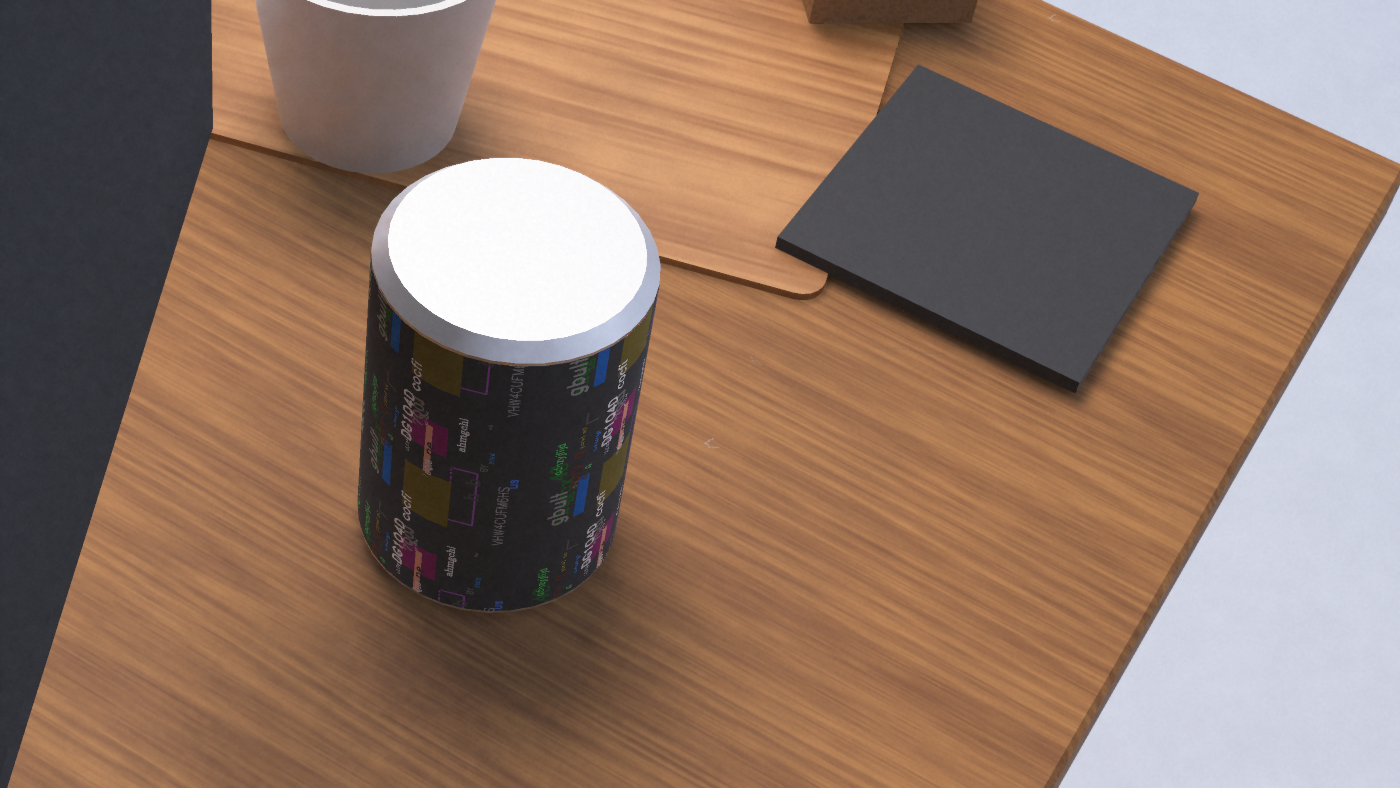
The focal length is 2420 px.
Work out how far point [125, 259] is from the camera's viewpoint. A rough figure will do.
About 53 cm from the camera.
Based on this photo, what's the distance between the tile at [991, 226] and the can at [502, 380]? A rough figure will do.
25 cm or so.
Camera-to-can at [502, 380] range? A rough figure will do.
About 60 cm.
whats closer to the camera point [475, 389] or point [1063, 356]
Point [475, 389], it seems.
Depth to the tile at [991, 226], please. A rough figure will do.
About 80 cm from the camera.
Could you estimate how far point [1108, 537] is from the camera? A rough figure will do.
72 cm or so.
